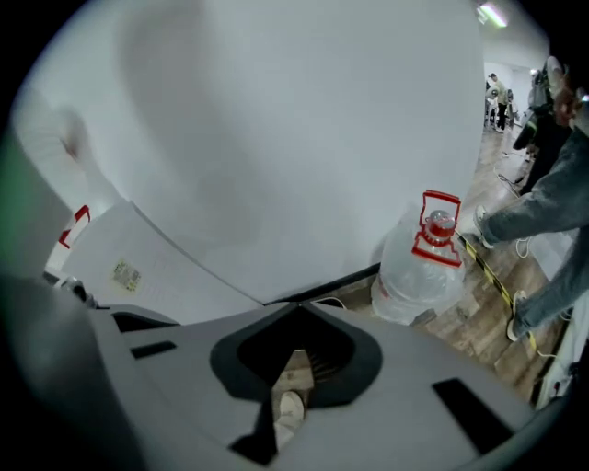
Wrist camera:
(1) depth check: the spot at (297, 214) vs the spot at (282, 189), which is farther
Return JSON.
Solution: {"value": "spot at (297, 214)"}
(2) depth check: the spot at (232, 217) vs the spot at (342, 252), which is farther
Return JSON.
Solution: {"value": "spot at (342, 252)"}
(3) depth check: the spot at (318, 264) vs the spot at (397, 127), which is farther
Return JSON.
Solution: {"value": "spot at (318, 264)"}
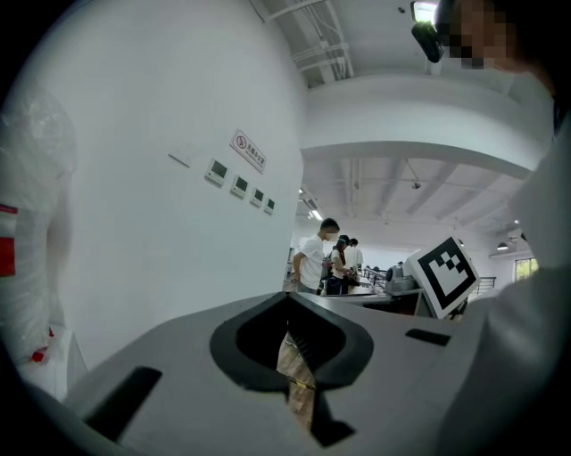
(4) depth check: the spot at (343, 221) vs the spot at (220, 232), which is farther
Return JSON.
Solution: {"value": "spot at (343, 221)"}
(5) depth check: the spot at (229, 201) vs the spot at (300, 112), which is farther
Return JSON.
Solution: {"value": "spot at (300, 112)"}
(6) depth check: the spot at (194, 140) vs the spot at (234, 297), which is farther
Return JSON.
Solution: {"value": "spot at (234, 297)"}
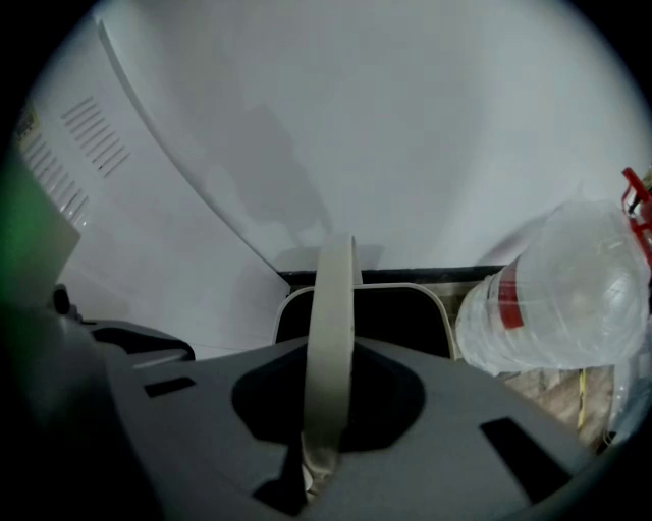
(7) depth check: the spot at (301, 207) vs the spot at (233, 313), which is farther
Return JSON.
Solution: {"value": "spot at (233, 313)"}
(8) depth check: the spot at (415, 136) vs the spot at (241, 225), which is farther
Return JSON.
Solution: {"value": "spot at (241, 225)"}
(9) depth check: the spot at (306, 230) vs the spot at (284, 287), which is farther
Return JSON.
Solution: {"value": "spot at (284, 287)"}
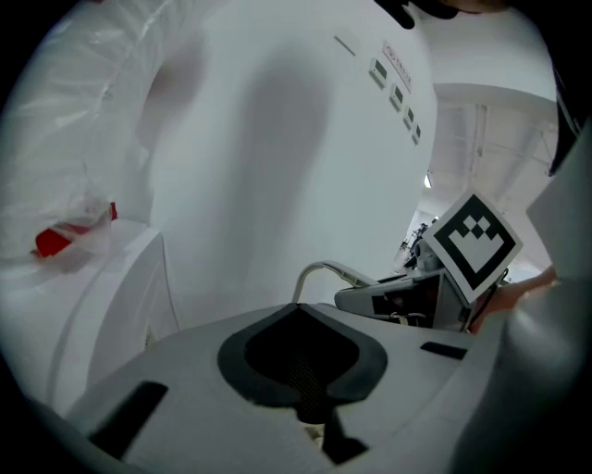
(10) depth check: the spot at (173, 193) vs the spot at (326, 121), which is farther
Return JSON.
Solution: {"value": "spot at (326, 121)"}
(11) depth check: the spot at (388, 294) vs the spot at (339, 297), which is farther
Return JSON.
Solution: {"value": "spot at (339, 297)"}
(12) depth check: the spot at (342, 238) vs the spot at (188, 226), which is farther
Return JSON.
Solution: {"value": "spot at (342, 238)"}
